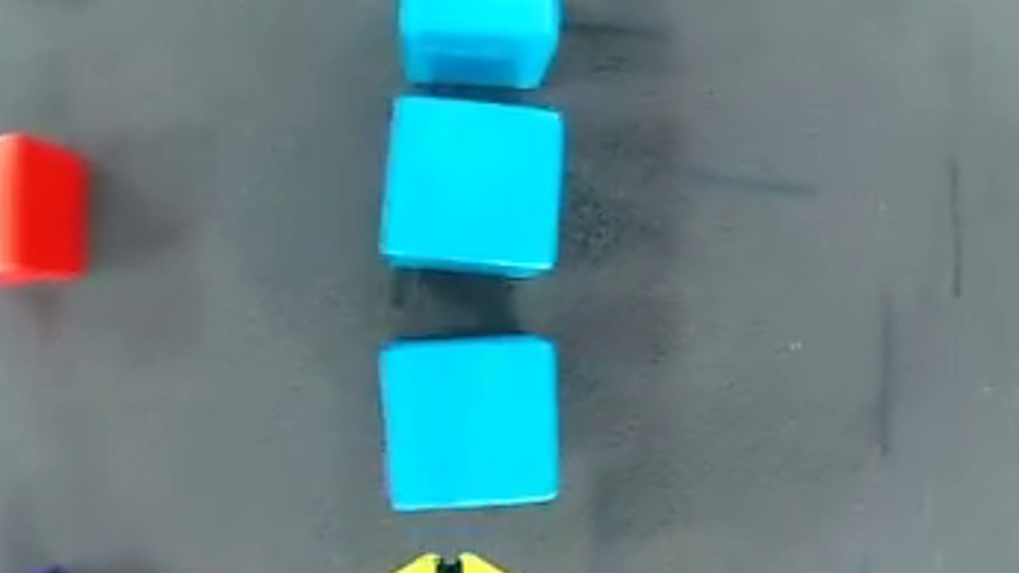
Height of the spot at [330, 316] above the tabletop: 0.0 centimeters
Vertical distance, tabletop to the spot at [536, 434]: 2.9 centimeters
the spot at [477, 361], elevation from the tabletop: 2.9 centimeters
